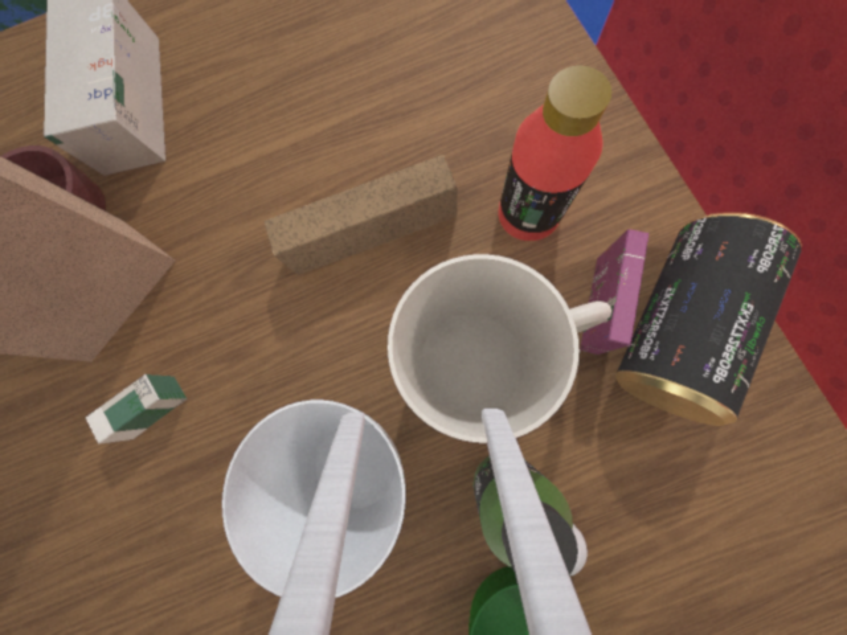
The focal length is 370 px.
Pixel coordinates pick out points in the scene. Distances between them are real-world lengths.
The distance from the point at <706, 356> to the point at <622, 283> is 5.9 cm.
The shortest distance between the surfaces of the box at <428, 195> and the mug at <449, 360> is 7.3 cm.
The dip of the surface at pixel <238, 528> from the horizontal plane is 83°.
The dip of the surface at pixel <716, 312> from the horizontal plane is 17°.
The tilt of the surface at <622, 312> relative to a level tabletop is 1°.
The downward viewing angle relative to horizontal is 77°.
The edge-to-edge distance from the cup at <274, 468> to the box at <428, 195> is 11.4 cm.
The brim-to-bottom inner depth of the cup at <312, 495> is 8.4 cm.
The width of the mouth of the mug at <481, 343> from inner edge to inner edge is 8.5 cm.
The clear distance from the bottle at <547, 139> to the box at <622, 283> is 3.9 cm.
